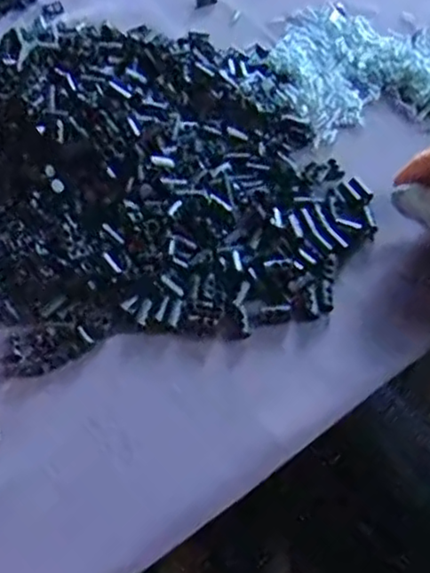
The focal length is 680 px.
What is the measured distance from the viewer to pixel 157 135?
47.7cm

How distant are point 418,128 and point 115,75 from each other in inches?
9.11

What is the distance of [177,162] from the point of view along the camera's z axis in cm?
46.6

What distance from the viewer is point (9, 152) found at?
0.472 metres

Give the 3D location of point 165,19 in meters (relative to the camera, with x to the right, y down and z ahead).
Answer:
(-0.044, -0.238, 0.597)

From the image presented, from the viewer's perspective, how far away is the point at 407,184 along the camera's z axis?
1.340 feet

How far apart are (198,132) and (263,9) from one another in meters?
0.176

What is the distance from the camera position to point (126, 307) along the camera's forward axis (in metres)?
0.411

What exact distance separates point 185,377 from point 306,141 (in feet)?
0.656

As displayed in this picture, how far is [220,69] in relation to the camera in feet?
1.739

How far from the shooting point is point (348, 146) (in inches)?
19.12

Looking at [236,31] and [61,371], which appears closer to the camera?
[61,371]

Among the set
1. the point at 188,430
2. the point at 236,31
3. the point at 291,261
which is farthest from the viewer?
the point at 236,31

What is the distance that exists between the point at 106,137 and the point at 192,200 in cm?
7.9

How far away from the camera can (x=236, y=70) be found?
1.762 feet

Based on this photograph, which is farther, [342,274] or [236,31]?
[236,31]

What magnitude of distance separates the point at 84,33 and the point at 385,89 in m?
0.242

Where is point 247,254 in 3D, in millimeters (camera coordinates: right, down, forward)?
(20, -20, 428)

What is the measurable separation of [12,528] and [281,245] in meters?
0.218

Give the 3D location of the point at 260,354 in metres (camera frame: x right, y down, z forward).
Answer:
(0.026, 0.039, 0.395)

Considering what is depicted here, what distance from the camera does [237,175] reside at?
468 mm

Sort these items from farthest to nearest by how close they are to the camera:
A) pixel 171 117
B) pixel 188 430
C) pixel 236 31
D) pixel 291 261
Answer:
pixel 236 31 > pixel 171 117 > pixel 291 261 > pixel 188 430

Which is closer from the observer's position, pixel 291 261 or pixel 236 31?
pixel 291 261
